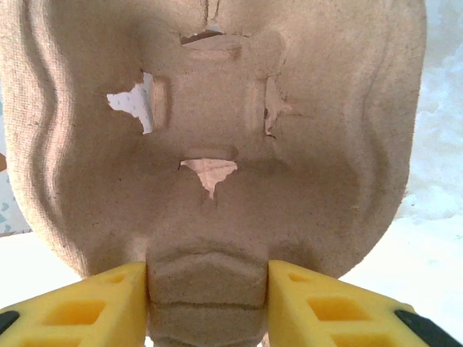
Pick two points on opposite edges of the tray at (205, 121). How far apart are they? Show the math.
Actual size ≈ 10.4 cm
Edges: (7, 153), (410, 153)
Apparent size = 410 - 7 = 403 px
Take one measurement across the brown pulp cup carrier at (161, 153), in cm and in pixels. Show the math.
Actual size ≈ 10.4 cm
Edges: (7, 153), (410, 153)
Apparent size = 410 - 7 = 403 px
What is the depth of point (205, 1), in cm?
9.4
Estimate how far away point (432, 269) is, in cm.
27.4
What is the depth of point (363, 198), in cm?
8.5
